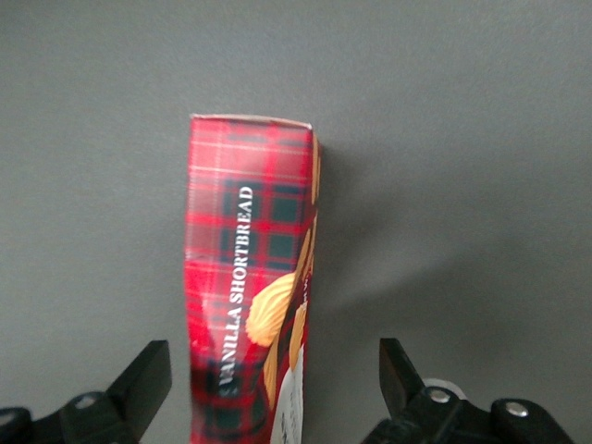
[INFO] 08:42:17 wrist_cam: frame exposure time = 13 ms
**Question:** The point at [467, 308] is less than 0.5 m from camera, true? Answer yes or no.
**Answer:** yes

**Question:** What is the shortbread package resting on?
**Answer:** The shortbread package is on a plain grey surface.

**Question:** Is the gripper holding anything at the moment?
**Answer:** No, its two black fingers are open and not gripping anything.

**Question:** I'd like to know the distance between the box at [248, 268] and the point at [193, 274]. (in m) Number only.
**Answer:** 0.018

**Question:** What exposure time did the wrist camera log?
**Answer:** The log gives an exposure time of 13 ms.

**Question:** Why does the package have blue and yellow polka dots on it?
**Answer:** It doesn't; it has a tartan pattern, mostly red.

